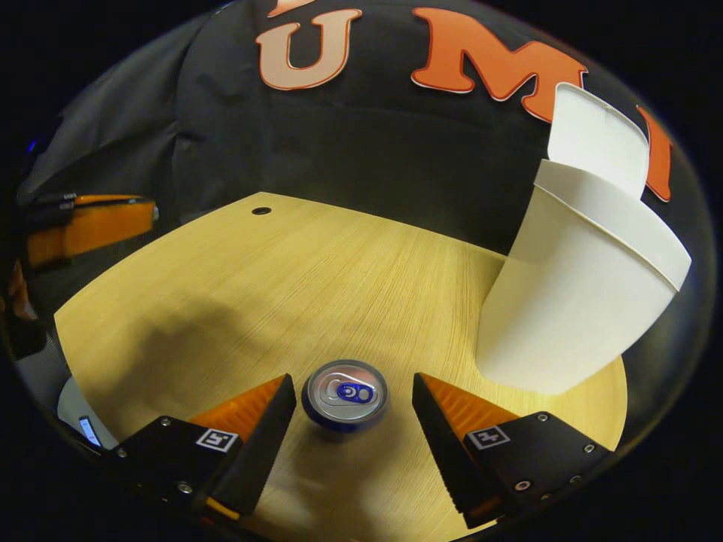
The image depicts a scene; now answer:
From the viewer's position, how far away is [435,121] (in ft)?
1.137

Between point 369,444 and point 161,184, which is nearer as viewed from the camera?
point 369,444

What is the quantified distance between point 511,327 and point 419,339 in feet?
0.415

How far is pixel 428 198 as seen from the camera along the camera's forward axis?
1.587ft

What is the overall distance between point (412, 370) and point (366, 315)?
0.108m

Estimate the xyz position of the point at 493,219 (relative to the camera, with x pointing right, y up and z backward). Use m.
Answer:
(0.283, 0.126, -0.449)

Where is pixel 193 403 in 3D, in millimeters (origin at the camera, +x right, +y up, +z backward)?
(-183, -165, -176)

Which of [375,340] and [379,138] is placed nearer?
[375,340]

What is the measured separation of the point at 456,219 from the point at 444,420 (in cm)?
48.4

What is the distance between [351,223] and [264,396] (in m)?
0.475

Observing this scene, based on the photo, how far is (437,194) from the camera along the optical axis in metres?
0.468

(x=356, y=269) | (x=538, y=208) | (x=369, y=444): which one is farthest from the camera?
(x=356, y=269)

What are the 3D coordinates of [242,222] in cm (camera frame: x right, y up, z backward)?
(-27.6, 13.1, -50.5)

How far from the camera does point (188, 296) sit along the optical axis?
0.306 meters

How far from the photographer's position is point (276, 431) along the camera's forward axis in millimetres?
94

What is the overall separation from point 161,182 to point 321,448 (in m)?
0.784

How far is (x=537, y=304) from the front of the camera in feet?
0.604

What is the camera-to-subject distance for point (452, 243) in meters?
0.512

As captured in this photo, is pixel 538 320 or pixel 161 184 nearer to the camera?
pixel 538 320

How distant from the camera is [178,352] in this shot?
22.5 centimetres

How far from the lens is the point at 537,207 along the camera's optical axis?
224 millimetres

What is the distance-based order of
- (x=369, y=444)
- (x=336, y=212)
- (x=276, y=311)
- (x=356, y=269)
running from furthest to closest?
1. (x=336, y=212)
2. (x=356, y=269)
3. (x=276, y=311)
4. (x=369, y=444)

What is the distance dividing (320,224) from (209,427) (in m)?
0.496
